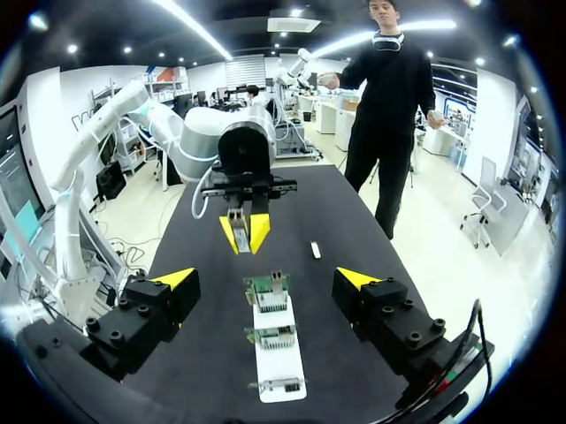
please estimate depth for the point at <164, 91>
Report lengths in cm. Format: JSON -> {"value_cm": 415.5}
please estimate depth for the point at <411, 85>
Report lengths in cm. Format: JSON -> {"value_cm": 60.1}
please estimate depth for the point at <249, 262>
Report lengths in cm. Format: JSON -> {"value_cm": 44.3}
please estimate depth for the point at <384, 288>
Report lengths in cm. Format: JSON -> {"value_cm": 6.9}
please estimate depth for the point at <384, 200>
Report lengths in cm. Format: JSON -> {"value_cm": 106.6}
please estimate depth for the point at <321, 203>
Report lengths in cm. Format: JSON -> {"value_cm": 61.0}
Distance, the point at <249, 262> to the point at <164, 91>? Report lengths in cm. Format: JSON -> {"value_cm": 610.0}
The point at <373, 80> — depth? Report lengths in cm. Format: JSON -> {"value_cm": 73.1}
